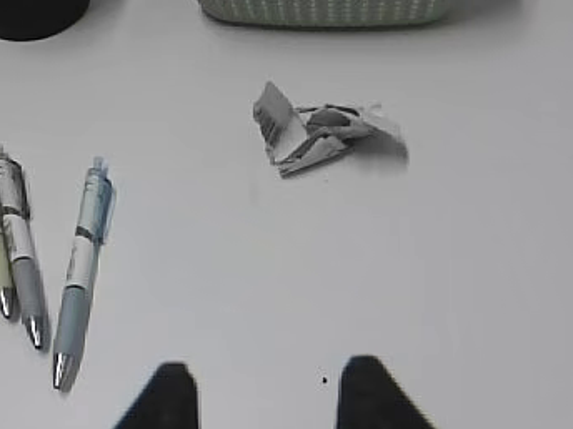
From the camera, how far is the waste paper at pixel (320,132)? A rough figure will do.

The distance between the lens and the waste paper at pixel (320,132) is 17 inches.

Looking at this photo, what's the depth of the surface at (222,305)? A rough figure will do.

The surface at (222,305) has a depth from the camera of 15 inches.

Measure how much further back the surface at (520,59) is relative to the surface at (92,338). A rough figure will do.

In this image, the surface at (520,59) is behind the surface at (92,338) by roughly 4 inches.

